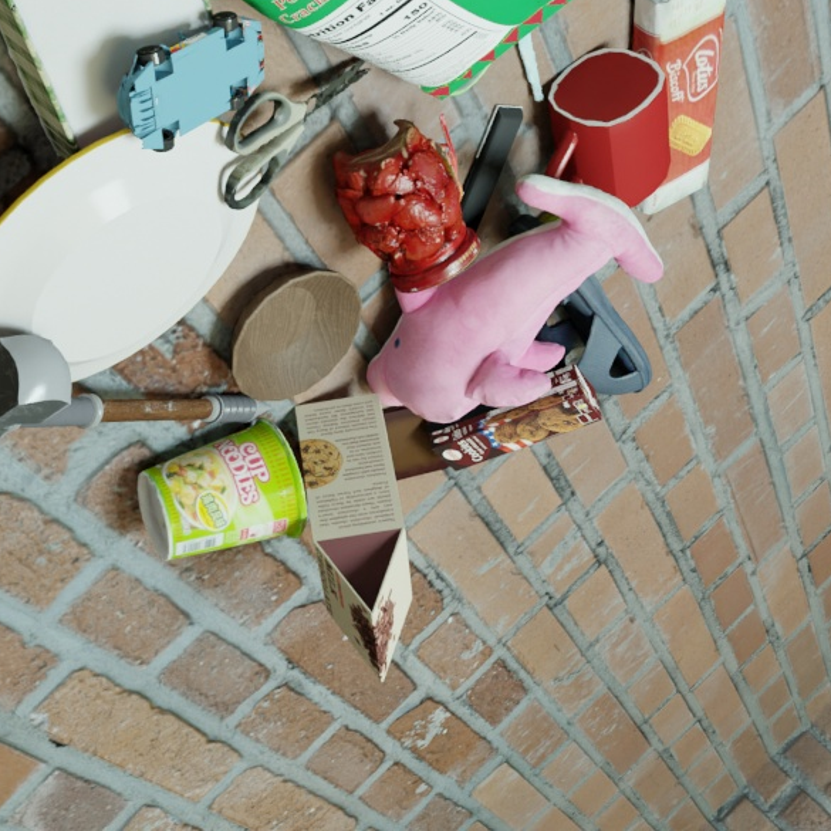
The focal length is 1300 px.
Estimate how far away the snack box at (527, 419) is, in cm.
114.2
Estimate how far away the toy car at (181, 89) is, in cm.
74.1
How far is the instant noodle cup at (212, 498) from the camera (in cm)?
100.6
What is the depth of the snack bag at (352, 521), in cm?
102.6
